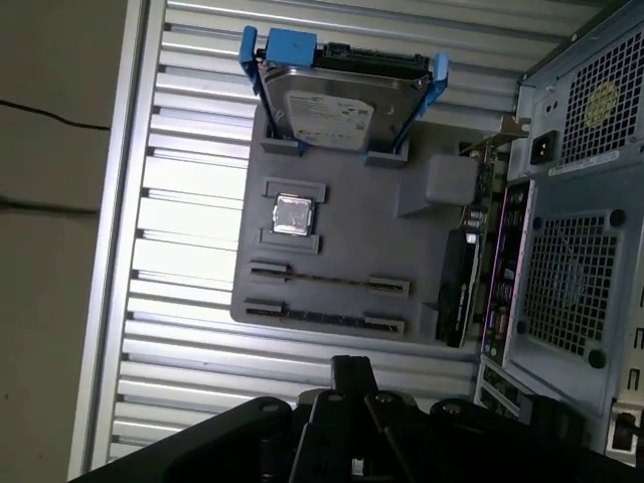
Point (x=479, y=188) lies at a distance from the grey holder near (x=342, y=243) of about 13 cm.
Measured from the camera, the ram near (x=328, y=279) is 37 cm away.
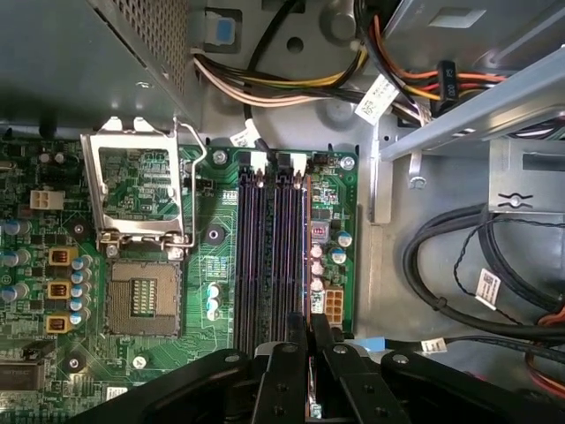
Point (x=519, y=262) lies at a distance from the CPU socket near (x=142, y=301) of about 23 cm.
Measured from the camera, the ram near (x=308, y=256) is 19 cm away.
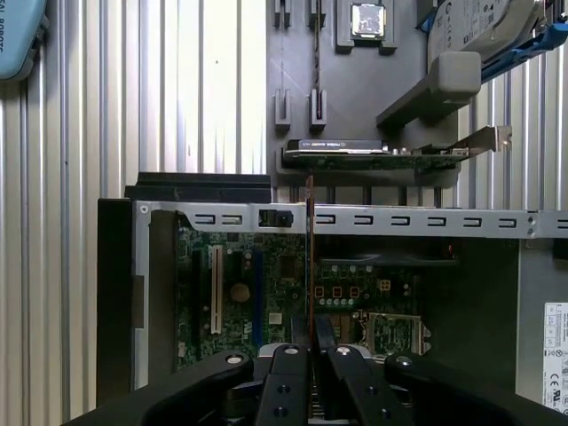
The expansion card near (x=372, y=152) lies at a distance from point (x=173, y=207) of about 17 cm.
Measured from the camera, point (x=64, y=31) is 36 cm away.
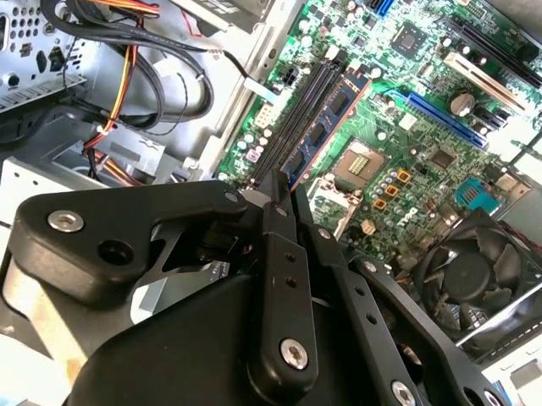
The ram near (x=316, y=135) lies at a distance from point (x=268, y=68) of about 15 cm.
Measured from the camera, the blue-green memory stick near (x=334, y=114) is 17 cm away.
